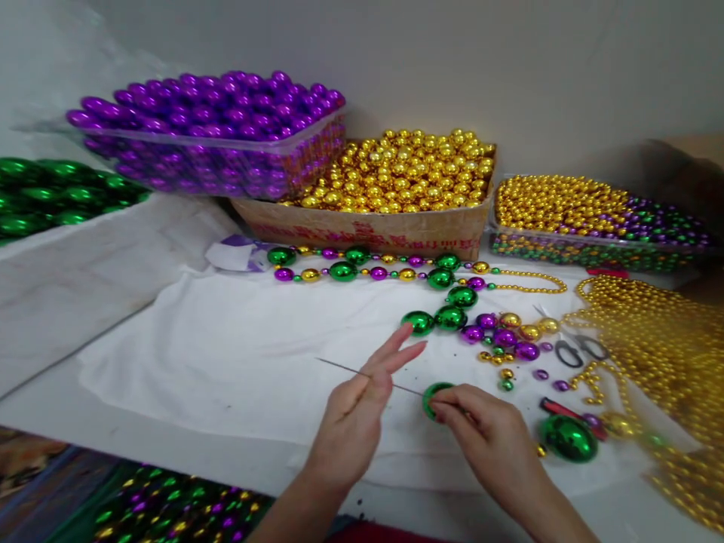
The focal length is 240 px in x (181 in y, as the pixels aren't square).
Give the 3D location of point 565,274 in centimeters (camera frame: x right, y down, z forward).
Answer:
(43.8, 0.9, 43.9)

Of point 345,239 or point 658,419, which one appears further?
point 345,239

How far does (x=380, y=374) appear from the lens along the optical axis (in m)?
0.189

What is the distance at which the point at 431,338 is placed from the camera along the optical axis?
40.1 cm

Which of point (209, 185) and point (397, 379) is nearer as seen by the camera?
point (397, 379)

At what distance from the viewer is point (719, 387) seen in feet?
0.688

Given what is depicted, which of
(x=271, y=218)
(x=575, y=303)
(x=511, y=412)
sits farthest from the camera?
(x=271, y=218)

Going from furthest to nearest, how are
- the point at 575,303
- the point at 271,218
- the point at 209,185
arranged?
the point at 271,218, the point at 209,185, the point at 575,303

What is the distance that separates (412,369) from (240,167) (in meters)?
0.495

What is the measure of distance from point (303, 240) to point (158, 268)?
268mm

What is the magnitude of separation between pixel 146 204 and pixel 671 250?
969 mm

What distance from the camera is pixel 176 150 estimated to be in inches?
16.82

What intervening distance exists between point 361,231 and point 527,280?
367 millimetres

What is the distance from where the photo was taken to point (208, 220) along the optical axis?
0.626 meters

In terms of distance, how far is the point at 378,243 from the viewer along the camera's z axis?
534 millimetres

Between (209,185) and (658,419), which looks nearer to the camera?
(658,419)

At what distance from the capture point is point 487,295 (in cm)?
44.0

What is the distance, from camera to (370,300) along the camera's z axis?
491 millimetres

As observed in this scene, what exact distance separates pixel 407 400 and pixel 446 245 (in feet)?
1.179

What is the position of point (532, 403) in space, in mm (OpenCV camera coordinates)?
(237, 247, 293)

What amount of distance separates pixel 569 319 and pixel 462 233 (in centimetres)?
28.2

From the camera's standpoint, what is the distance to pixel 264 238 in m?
0.681

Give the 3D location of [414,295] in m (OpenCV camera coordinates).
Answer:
(0.108, 0.064, 0.478)
